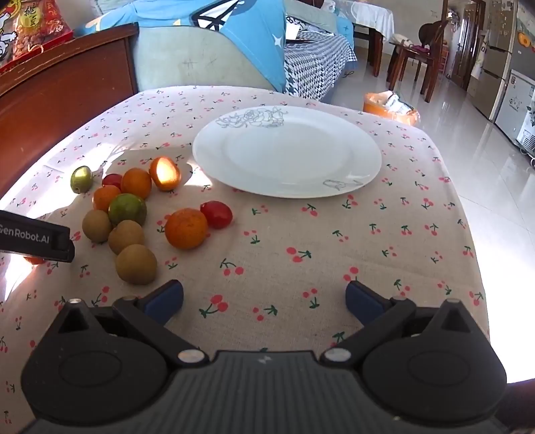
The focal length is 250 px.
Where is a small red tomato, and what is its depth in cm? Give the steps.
Position in the image: (218, 214)
Edge pixels: (210, 201), (225, 227)
Size in the image = √((225 - 210)² + (227 - 201)²) = 30 px
Real size ≈ 2.4 cm
Distance from the camera = focal length × real size / size in the image = 250 × 2.4 / 30 = 20.0 cm
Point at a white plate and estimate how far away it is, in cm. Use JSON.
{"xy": [277, 151], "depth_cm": 26.4}
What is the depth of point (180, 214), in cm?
16.9
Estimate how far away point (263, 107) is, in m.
0.329
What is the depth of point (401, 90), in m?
1.727
